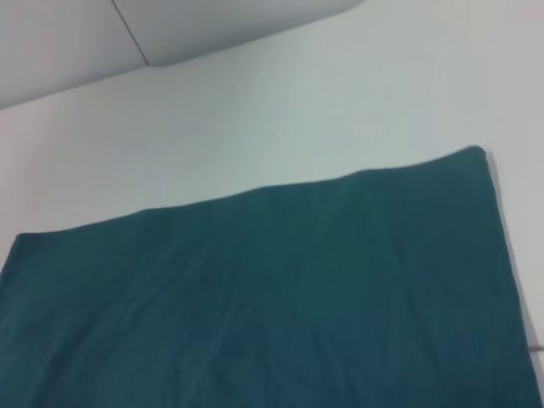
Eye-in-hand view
Q1. Length of the straight line joining point (x=323, y=64) and point (x=297, y=245)?
(1) 60.6 centimetres
(2) 32.6 centimetres
(3) 112.4 centimetres
(4) 208.7 centimetres
A1. 2

Q2. What is the true 3D distance from point (x=461, y=140) to point (x=454, y=192)?
(1) 4.5 centimetres
(2) 7.0 centimetres
A2. 2

Q3. distance camera point (x=454, y=192)
(1) 27.2 centimetres
(2) 43.8 centimetres
A3. 2

